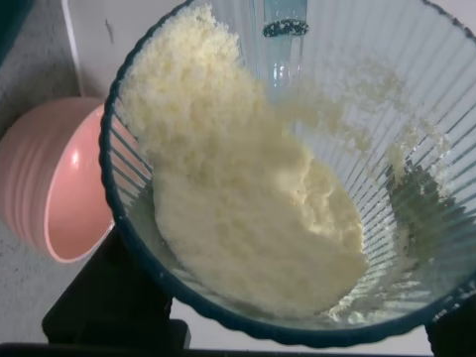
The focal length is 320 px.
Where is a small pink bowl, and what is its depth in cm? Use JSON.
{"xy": [46, 184], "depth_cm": 21.5}
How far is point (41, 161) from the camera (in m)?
0.218
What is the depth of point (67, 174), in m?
0.315
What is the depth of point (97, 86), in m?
0.327
